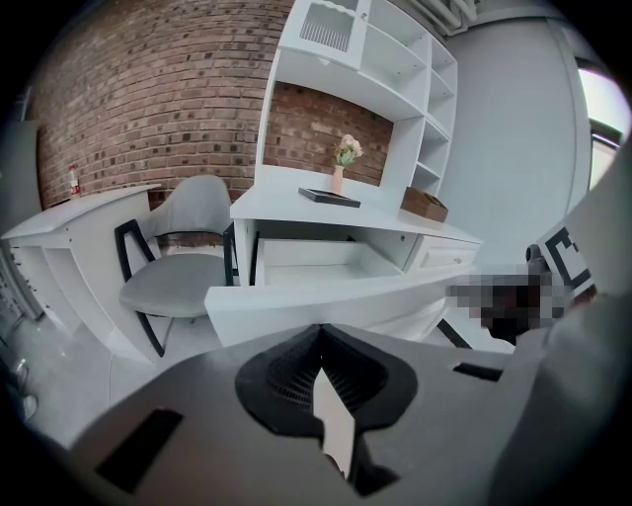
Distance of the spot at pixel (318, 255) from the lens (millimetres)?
About 441 millimetres.
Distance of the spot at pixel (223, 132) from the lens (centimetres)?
About 54.9 centimetres.
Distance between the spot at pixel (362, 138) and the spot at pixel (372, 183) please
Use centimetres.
About 29.6 centimetres.
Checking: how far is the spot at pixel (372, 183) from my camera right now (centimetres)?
About 92.8 centimetres.
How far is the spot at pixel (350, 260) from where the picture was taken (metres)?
About 0.493 metres.
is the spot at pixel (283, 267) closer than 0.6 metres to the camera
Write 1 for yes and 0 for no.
1
